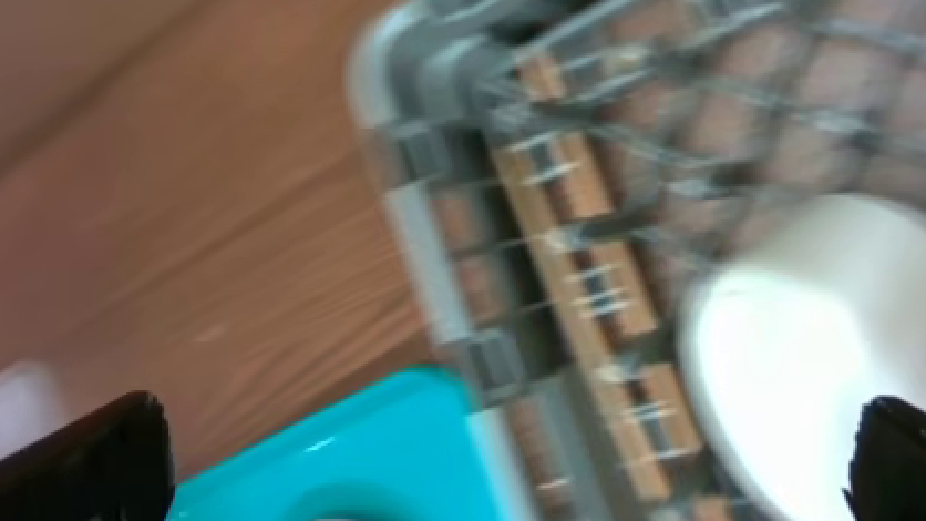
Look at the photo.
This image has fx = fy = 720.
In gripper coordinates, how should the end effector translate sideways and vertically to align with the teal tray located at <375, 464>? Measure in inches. left 3.2 in, then down 10.6 in
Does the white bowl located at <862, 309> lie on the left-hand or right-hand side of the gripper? right
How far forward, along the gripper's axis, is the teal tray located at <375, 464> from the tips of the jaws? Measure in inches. 9.7 in
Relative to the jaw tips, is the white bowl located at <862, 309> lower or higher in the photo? higher
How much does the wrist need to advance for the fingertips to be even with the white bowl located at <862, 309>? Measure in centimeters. 9.3 cm
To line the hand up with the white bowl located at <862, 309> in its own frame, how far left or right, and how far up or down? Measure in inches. right 3.8 in, then down 1.8 in
